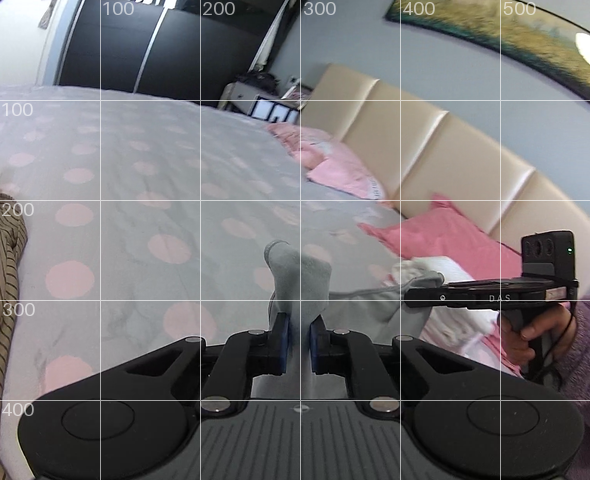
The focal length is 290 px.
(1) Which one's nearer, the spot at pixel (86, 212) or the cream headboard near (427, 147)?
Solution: spot at pixel (86, 212)
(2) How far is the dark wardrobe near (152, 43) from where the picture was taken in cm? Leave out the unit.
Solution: 161.2
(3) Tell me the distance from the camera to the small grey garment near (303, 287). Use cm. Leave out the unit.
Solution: 15.5
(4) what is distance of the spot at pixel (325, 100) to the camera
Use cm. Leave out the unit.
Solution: 161.5
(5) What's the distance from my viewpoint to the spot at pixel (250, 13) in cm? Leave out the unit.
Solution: 181.1
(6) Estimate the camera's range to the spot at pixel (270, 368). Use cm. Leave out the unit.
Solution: 9.7
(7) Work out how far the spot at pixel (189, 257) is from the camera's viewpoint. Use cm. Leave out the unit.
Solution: 44.5
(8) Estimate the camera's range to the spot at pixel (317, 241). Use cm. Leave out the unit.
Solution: 68.5
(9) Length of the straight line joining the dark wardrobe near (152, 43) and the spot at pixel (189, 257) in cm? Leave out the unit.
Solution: 212.8
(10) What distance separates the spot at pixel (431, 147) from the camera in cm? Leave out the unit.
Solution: 112.0
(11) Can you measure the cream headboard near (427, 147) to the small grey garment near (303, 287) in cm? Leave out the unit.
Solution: 121.9
